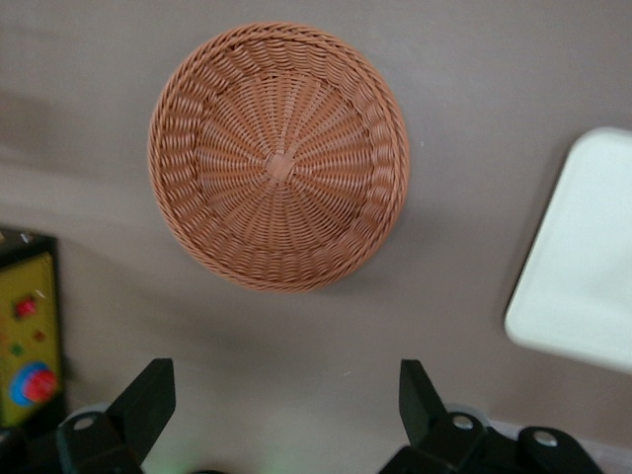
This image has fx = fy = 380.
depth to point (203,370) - 58 cm
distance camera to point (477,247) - 47 cm
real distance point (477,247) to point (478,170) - 9 cm
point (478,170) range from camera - 45 cm
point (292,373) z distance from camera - 56 cm
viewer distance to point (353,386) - 55 cm
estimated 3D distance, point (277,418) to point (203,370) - 13 cm
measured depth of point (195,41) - 45 cm
